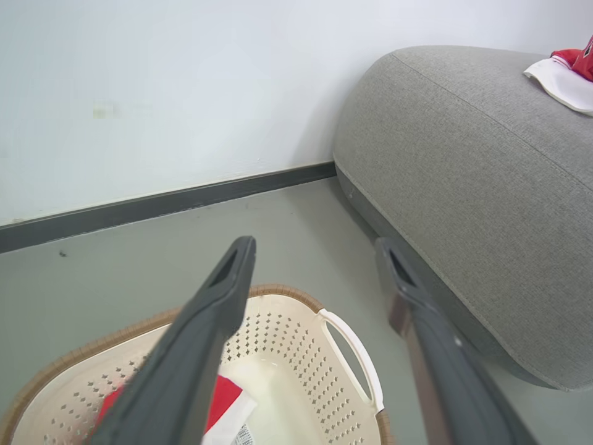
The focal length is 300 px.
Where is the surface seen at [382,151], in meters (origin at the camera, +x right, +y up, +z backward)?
(0.141, 0.115, -0.484)

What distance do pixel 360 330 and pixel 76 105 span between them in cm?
51.4

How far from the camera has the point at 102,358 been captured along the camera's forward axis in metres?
0.27

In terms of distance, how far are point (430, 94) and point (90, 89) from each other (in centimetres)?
44.8

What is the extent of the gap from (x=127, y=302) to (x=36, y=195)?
0.20 m

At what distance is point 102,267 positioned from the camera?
47.2 centimetres

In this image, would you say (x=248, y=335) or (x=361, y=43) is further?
(x=361, y=43)

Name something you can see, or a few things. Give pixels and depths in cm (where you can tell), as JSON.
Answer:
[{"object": "shorts", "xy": [221, 393]}, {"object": "grey seat", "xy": [501, 203], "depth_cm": 35.0}, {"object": "dark baseboard", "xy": [131, 210], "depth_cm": 52.5}, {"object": "basket", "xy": [285, 290], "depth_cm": 34.2}]

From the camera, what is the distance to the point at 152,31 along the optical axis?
0.37 meters

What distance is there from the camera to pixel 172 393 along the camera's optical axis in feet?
0.19

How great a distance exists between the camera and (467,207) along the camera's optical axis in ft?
1.27

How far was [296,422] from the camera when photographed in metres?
0.37

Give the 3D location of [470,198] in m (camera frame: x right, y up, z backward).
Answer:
(0.229, 0.032, -0.381)

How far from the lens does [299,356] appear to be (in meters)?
0.38

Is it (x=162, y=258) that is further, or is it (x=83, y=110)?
(x=162, y=258)

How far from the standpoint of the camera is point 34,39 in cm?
32.4

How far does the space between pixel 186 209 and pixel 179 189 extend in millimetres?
44

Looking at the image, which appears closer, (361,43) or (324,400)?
(324,400)
